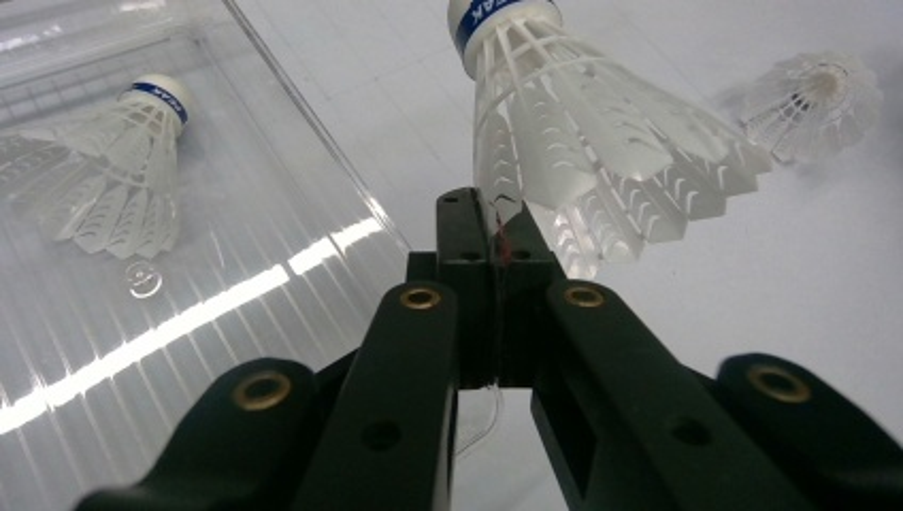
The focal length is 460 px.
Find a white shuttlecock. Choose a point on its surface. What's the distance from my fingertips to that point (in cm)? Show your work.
Where the fingertips would meet: pixel (472, 235), depth ≈ 10.8 cm
White shuttlecock: pixel (814, 101), depth ≈ 29.5 cm
Forward = object depth − fingertip depth = 29.5 − 10.8 = 18.7 cm
Right of the fingertips ≈ 22.9 cm
Down from the fingertips ≈ -9.5 cm
Distance = √(forward² + right² + down²) = √(18.7² + 22.9² + (-9.5)²) = 31.1 cm
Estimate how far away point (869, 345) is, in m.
0.25
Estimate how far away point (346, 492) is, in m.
0.05
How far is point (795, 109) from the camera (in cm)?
30.4
